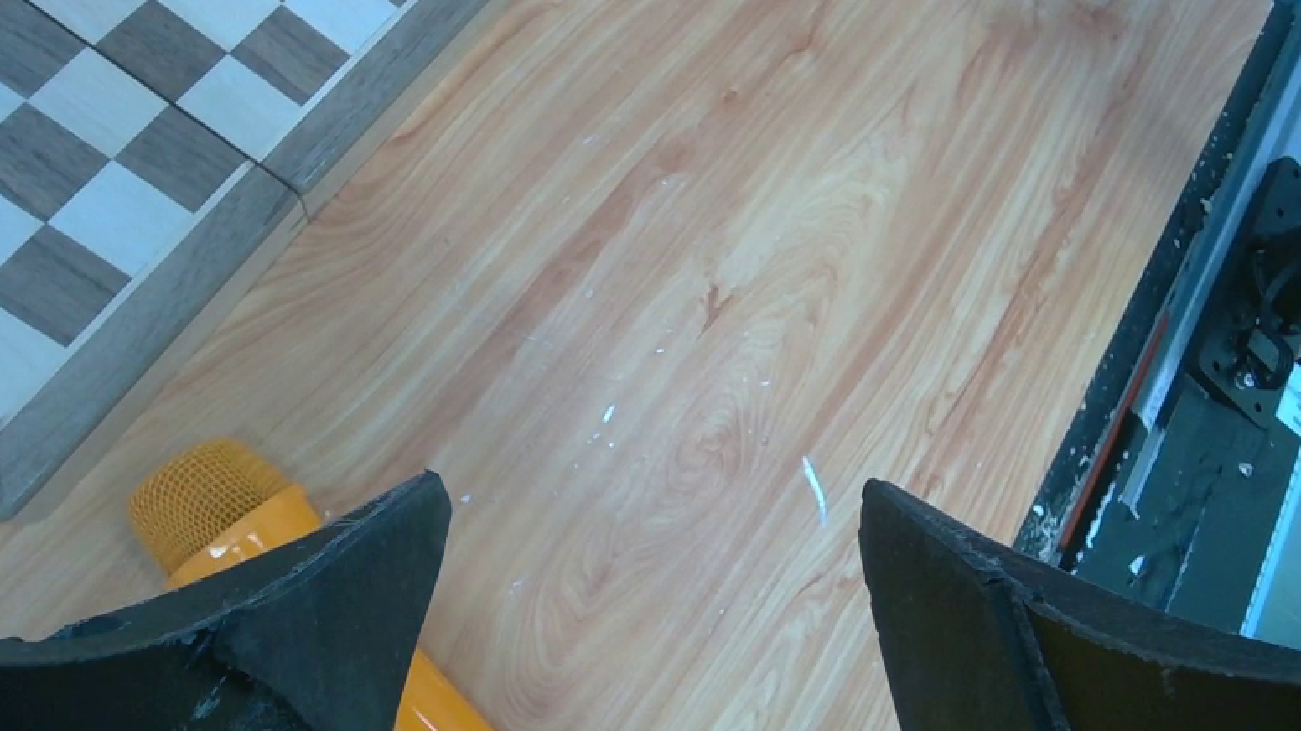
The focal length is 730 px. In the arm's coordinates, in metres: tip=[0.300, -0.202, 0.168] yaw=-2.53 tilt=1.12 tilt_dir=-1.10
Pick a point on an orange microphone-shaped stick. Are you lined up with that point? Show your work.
Orange microphone-shaped stick: at (222, 510)
Where the gripper would land if lowered straight down: (540, 528)
Offset right in the image ≈ -0.106 m
Offset up in the image ≈ 0.001 m
Image right, in the arm's axes = (cos(yaw), sin(yaw)) = (cos(-2.53), sin(-2.53)) = (-0.819, -0.574)
Image up, in the arm's axes = (-sin(yaw), cos(yaw)) = (0.574, -0.819)
Move = offset right * image right + offset up * image up = -0.106 * (-0.819, -0.574) + 0.001 * (0.574, -0.819) = (0.087, 0.060) m
New position = tip + move = (0.300, -0.202) + (0.087, 0.060) = (0.387, -0.142) m
Length of the move = sqrt(0.087^2 + 0.060^2) = 0.106 m
Lined up (within 0.02 m)? 0.106 >= 0.02, so no
